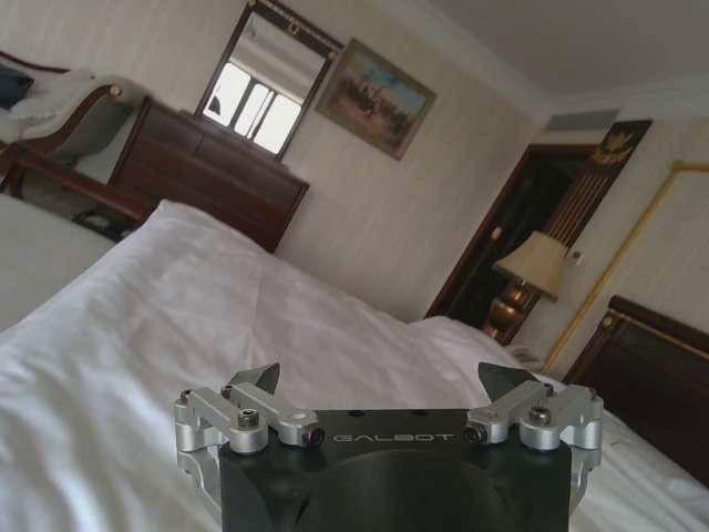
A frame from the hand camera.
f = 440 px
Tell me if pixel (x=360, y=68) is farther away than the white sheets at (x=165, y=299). yes
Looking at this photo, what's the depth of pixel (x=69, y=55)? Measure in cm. The depth is 290.1 cm.
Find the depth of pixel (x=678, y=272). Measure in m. 2.084 m from the camera.
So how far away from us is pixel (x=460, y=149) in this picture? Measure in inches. Its depth is about 143.8 in.
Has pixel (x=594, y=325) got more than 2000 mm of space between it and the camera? yes
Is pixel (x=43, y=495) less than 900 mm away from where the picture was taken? yes
